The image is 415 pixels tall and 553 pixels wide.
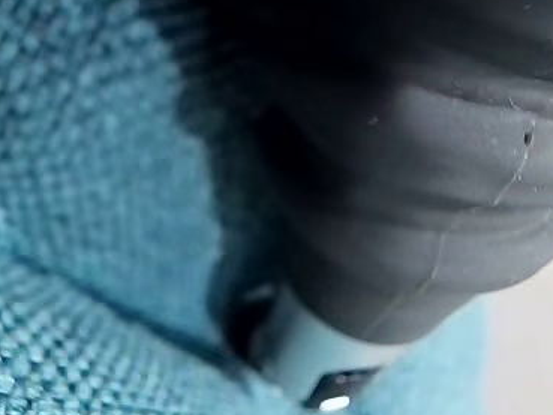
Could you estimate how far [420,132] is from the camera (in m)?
0.071

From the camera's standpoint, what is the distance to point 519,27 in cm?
6.5

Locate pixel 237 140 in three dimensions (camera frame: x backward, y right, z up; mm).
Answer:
(-83, -7, 12)

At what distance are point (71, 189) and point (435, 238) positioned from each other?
5.9 centimetres

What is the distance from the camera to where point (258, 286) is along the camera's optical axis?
91mm

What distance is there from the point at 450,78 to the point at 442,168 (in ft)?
0.041

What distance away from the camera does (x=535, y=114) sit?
74 millimetres

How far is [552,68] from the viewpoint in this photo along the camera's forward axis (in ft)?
0.224

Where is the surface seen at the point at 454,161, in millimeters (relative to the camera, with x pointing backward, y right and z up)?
(-73, 26, 7)

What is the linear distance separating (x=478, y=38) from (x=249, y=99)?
35mm

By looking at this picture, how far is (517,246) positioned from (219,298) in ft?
0.178

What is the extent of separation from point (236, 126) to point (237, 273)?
0.091 feet

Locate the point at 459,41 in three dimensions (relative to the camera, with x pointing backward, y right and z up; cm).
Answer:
(-6.8, 2.4, 2.2)

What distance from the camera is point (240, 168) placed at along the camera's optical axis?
8.5cm

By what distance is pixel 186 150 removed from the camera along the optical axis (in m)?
0.082

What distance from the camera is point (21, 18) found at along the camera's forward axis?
7.0 cm

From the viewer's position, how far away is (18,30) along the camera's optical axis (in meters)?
0.070
